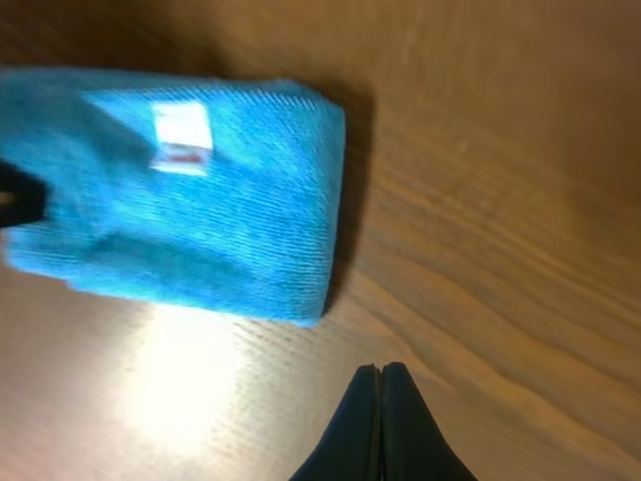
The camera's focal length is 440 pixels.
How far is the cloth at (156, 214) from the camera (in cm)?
21.1
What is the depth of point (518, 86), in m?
0.217
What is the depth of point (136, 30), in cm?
23.1
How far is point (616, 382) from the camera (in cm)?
22.4
